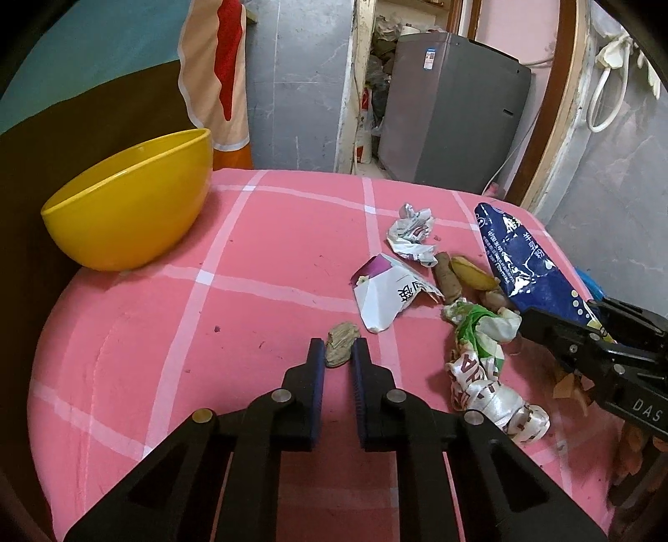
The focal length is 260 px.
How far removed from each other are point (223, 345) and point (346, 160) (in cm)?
60.0

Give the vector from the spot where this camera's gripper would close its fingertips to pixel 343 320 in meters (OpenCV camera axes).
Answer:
(0.005, -0.014, 0.004)

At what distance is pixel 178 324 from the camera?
111 millimetres

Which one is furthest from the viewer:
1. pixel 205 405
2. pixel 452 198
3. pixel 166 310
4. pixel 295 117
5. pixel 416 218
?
pixel 295 117

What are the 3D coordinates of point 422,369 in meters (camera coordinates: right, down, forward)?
(0.044, 0.045, 0.119)

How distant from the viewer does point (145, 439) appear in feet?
0.23

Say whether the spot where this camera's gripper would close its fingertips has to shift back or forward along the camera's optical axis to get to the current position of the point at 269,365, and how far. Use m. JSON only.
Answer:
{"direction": "back", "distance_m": 0.021}

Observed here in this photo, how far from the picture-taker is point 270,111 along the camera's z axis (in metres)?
0.47

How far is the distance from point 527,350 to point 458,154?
41.98 inches

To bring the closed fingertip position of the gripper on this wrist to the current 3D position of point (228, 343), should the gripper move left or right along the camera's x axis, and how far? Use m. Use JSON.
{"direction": "left", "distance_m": 0.050}

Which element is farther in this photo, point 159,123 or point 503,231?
point 159,123

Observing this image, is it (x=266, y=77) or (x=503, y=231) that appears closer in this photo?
(x=503, y=231)

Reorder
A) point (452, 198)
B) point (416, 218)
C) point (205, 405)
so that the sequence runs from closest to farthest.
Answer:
point (205, 405) → point (416, 218) → point (452, 198)

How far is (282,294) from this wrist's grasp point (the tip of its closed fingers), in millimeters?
40

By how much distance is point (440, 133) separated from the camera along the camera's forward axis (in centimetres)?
84.2

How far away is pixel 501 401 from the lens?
8.3 cm

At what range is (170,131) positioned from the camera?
21.2 cm

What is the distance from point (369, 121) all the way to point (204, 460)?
1.58 meters

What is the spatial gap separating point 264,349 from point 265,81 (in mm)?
561

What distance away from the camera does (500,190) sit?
0.96 m

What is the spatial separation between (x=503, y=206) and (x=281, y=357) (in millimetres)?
293

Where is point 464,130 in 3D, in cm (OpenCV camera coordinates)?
(53.3, -62.3, 82.8)

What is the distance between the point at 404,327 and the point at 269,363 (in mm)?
74

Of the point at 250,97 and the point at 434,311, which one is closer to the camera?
the point at 434,311

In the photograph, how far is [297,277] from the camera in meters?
0.15

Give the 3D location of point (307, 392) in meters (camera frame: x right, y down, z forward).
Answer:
(-0.009, 0.038, 0.080)

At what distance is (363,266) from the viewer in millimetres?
153
